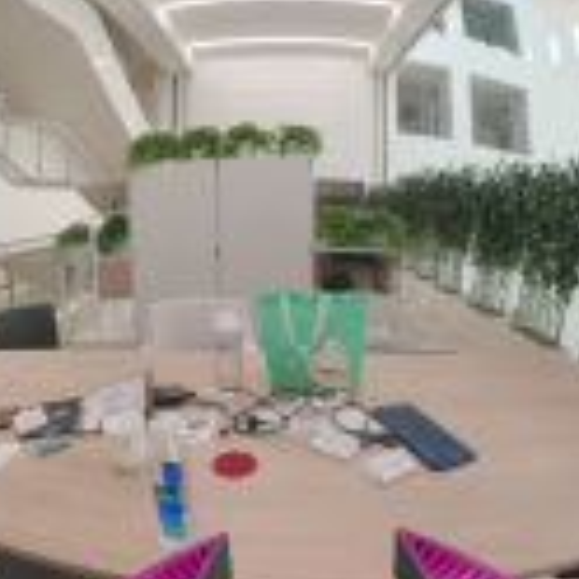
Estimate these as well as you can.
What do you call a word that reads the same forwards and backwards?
A palindrome

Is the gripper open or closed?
Open

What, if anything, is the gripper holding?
Nothing

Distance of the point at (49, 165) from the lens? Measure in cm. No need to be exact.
516

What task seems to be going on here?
The gripper seems to be about to pick up or tidy items on a cluttered table.

